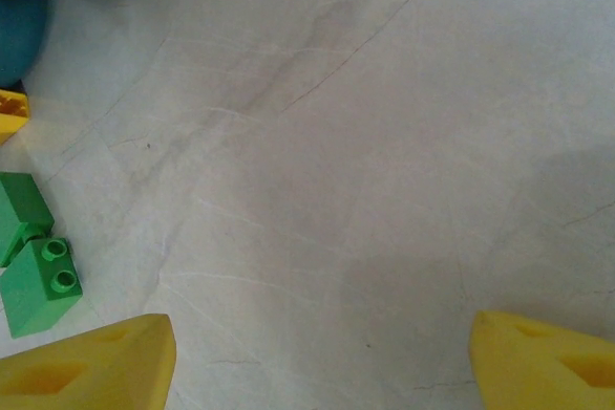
vertical error from the tool axis to the small yellow-orange brick, wrist view	Up by 0.3 in.
remaining stroke from the jaw tips to the small yellow-orange brick	5.4 in.
the small yellow-orange brick side-to-side offset from the jaws	Left by 6.4 in.
